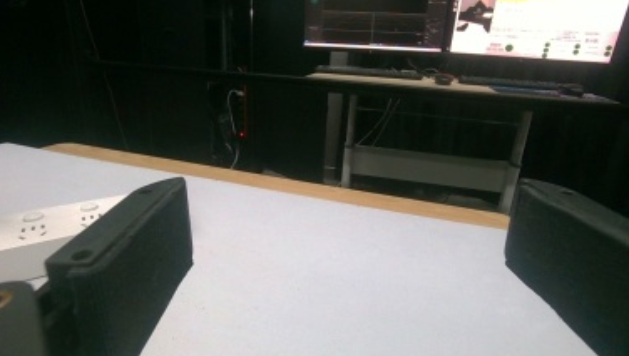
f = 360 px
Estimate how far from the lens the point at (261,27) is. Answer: 88.0 in
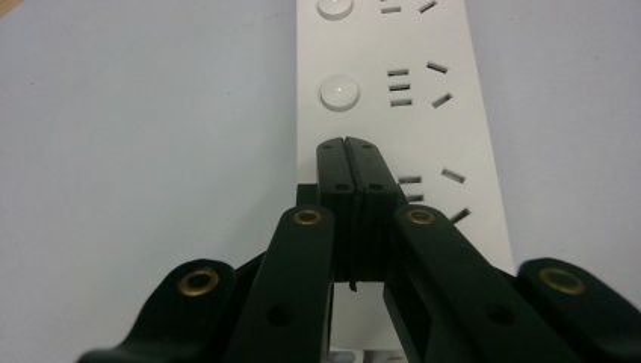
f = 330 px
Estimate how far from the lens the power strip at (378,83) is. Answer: 5.1 in
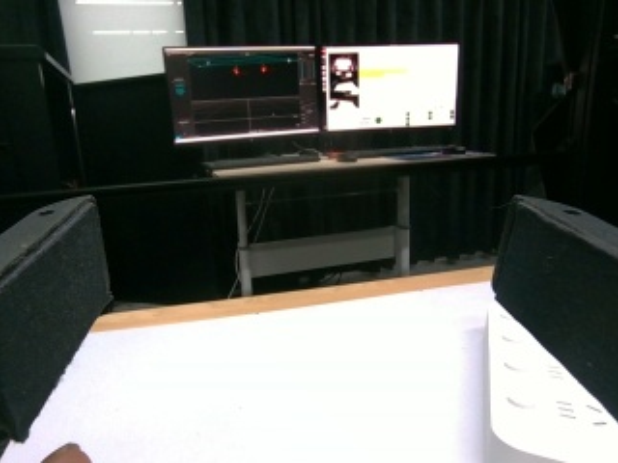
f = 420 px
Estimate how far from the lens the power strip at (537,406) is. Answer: 10.5 in
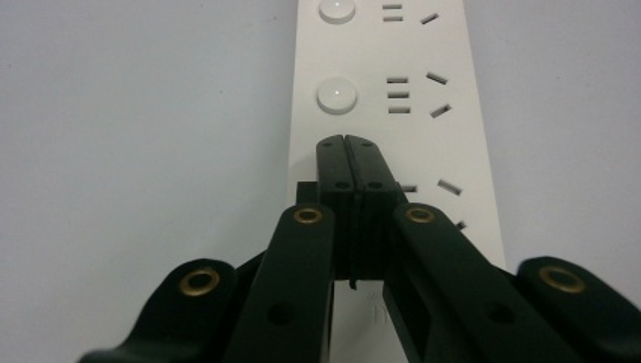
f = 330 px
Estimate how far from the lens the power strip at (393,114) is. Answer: 4.8 in
